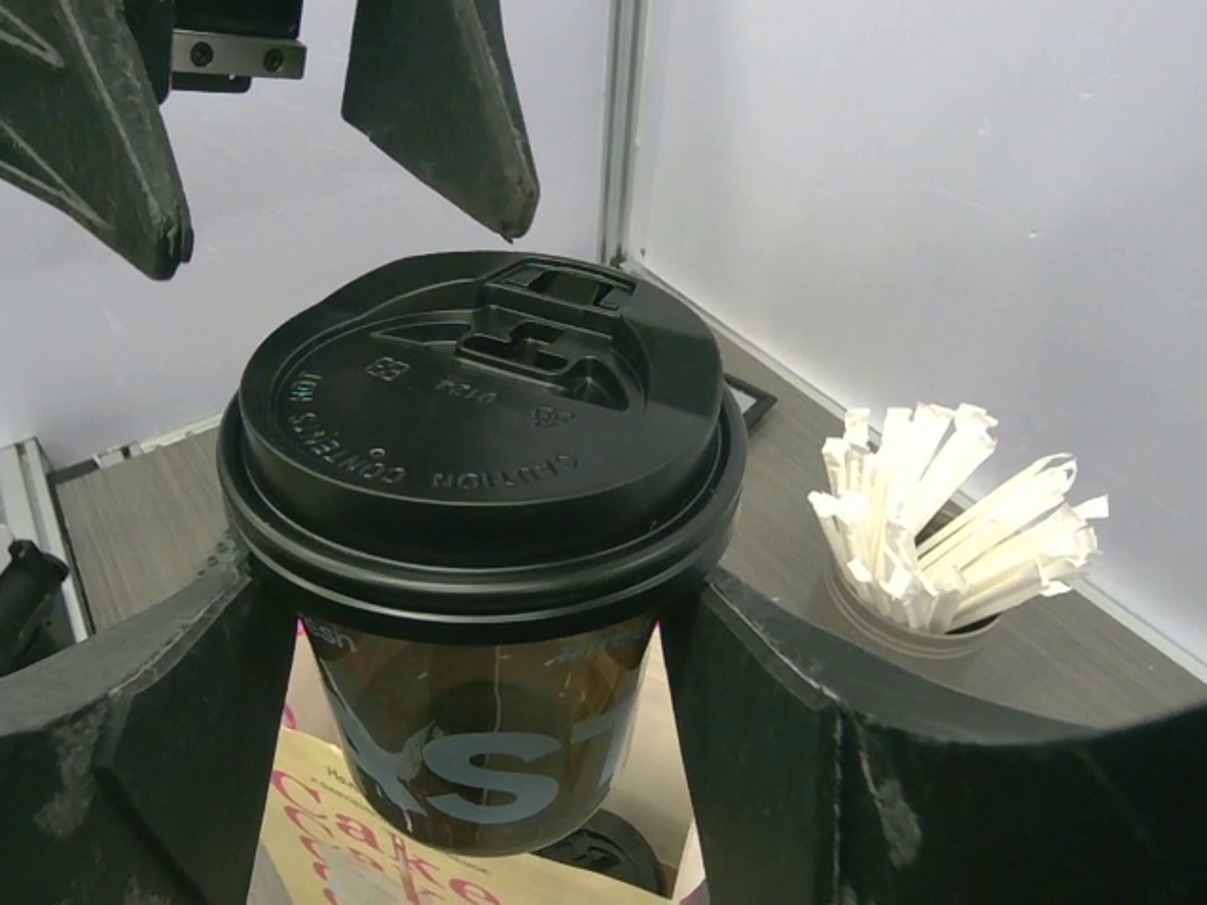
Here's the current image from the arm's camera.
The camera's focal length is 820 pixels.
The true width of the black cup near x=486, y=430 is 7 centimetres.
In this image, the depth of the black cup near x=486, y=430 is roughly 11 centimetres.
